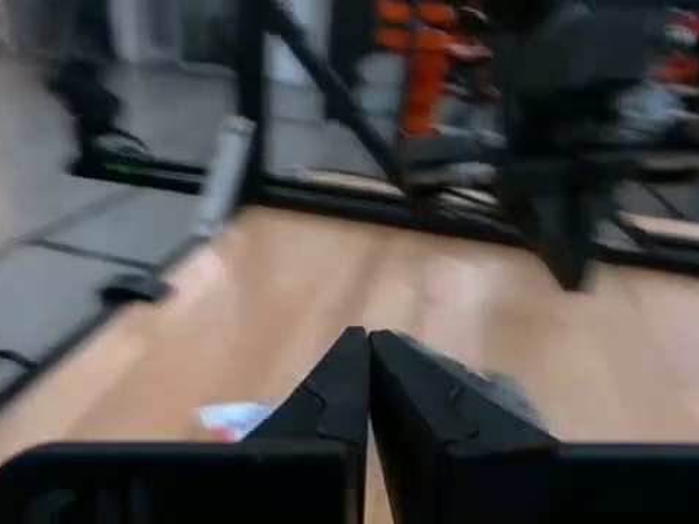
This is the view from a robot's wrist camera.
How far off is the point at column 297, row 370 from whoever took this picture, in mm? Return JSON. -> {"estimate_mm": 333}
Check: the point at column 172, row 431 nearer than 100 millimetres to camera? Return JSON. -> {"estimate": false}
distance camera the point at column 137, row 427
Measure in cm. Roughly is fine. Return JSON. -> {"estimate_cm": 27}
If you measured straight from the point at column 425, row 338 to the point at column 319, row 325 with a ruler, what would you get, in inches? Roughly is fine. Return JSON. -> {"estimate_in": 3}
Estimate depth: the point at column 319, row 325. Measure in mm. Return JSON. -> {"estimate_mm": 386}
